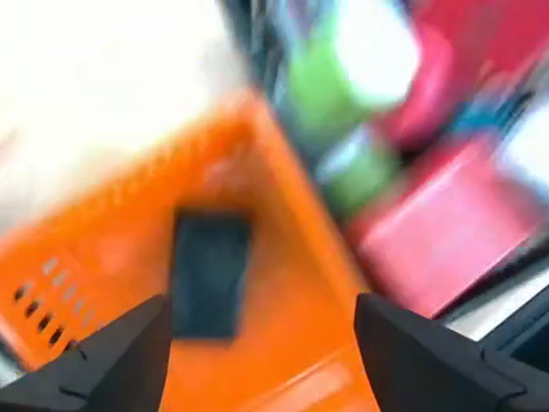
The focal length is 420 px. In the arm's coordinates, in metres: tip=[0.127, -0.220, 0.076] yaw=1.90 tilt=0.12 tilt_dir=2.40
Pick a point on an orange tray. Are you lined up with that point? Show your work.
Orange tray: at (269, 400)
Going straight down, the gripper lands at: (233, 229)
Error right in the picture ~ 0.018 m
Error up in the picture ~ -0.095 m
Picture right, in the arm's axes = (cos(yaw), sin(yaw)) = (cos(1.90), sin(1.90)) = (-0.323, 0.946)
Picture up, in the arm's axes = (-sin(yaw), cos(yaw)) = (-0.946, -0.323)
Move = error right * picture right + error up * picture up = 0.018 * (-0.323, 0.946) + (-0.095) * (-0.946, -0.323) = (0.084, 0.048) m
Target = tip + move = (0.127, -0.220) + (0.084, 0.048) = (0.211, -0.172) m
Distance to move = sqrt(0.084**2 + 0.048**2) = 0.097 m
Lined up (within 0.02 m)? 0.097 >= 0.02, so no
